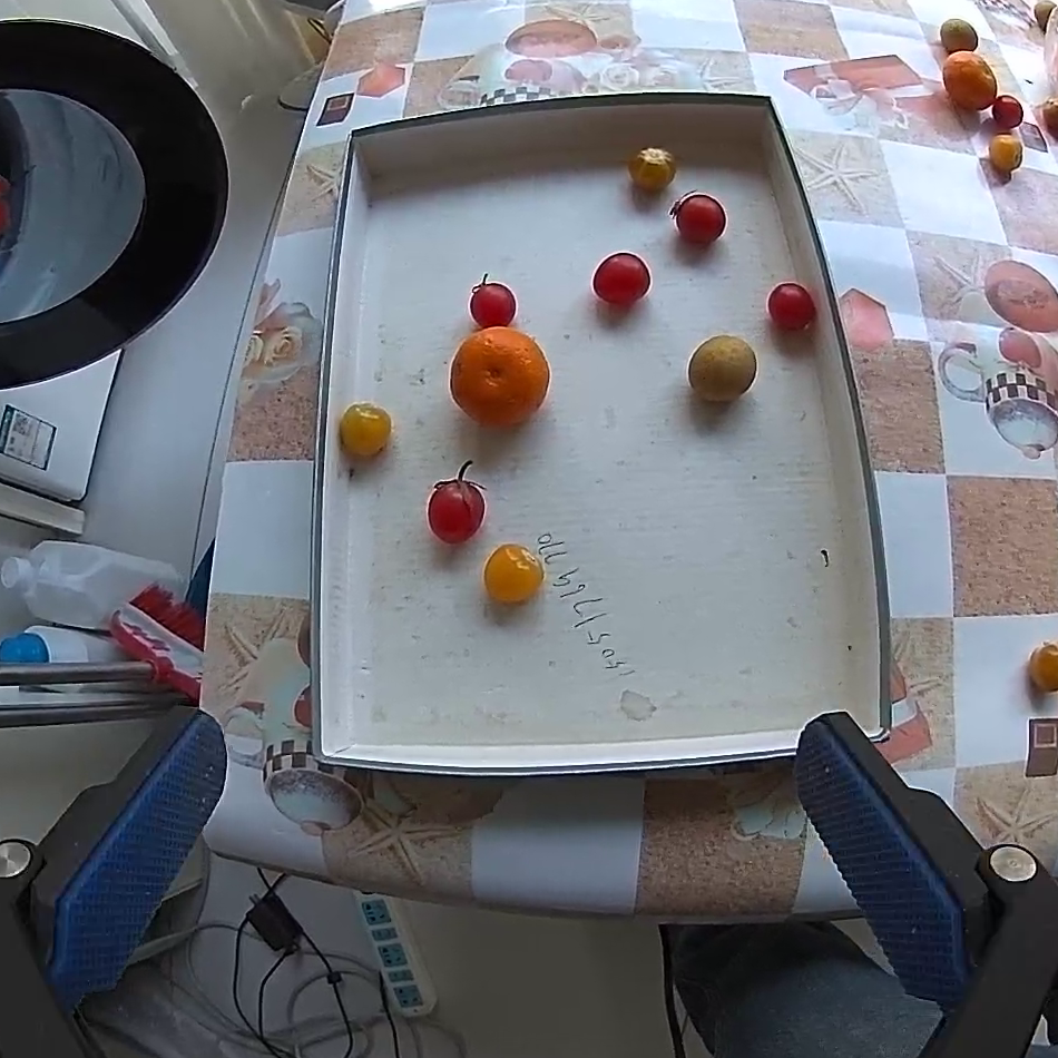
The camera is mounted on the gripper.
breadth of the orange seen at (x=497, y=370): 4 cm
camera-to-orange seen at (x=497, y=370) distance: 25 cm
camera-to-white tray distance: 26 cm
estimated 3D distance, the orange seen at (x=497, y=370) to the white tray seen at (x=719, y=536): 11 cm
